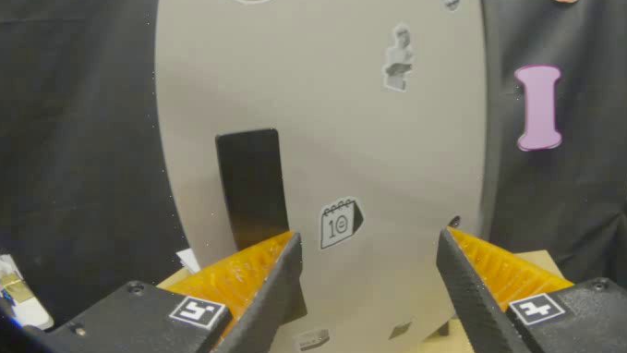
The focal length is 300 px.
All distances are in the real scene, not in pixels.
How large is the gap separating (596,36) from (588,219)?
75.1cm

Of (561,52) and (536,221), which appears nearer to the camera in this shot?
(561,52)

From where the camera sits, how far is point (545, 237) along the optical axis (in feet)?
2.696

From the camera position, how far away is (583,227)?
744mm

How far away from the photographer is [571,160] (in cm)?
70.0

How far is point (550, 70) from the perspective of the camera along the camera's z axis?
2.070 ft

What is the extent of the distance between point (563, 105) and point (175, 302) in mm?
1027

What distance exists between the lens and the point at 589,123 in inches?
24.75

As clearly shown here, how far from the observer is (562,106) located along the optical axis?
0.655 m

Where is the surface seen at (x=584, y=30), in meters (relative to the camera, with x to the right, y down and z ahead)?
(0.842, -0.475, 0.517)

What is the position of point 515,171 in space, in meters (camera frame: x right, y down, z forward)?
(0.633, 0.013, 0.791)

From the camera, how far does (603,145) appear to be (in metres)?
0.626

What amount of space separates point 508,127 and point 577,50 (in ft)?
1.284

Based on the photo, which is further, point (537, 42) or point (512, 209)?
point (512, 209)

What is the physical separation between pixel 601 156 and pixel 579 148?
11.2 centimetres

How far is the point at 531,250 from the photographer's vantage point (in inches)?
33.63

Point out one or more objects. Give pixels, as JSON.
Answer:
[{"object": "dark rectangular handle", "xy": [252, 187]}, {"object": "tall pale grey shoe cabinet", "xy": [323, 87]}]
